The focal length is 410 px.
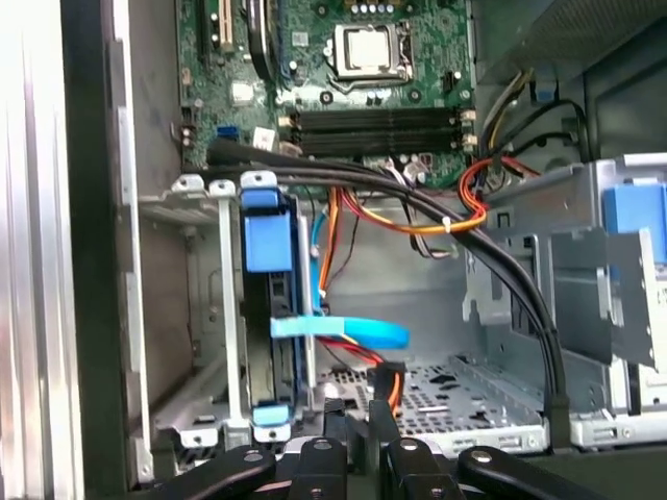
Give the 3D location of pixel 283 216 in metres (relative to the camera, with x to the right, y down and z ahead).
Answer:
(-0.025, -0.019, 0.203)

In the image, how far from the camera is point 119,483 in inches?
7.03

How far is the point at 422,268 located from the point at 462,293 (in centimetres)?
4.2

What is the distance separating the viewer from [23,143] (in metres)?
0.35

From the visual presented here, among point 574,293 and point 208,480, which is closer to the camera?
point 208,480

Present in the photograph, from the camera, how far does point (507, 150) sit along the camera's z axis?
35.1cm

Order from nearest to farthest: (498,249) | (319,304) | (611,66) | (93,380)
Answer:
1. (93,380)
2. (498,249)
3. (319,304)
4. (611,66)

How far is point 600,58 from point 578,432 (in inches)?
11.39

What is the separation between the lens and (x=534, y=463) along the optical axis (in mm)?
190

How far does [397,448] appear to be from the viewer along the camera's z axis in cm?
10.7

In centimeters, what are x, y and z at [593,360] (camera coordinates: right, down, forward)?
(13.8, 5.6, 21.7)

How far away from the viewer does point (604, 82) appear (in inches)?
13.47

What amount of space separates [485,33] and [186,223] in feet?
0.95

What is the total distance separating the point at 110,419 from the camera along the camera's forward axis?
7.02 inches

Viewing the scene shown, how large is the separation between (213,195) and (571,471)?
0.699 ft

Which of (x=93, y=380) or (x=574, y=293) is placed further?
(x=574, y=293)

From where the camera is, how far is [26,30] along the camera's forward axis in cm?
34.8

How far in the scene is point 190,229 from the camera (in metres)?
0.35

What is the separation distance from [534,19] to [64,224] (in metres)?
0.39

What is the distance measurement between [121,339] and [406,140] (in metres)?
0.26

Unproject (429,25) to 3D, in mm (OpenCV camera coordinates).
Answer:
(82, -197, 351)

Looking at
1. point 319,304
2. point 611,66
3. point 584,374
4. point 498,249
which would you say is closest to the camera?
point 584,374

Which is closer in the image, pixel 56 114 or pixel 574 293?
pixel 574 293
